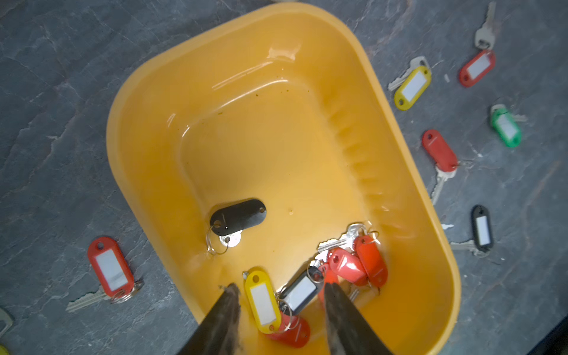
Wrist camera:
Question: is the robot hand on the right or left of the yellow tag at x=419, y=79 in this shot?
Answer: Left.

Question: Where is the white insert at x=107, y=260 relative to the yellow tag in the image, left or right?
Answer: Left.

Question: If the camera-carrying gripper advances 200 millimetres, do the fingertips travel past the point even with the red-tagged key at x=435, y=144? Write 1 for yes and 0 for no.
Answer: 1

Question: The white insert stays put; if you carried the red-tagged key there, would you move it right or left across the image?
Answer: Left.

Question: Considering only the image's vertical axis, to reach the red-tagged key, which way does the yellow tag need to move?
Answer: Down.

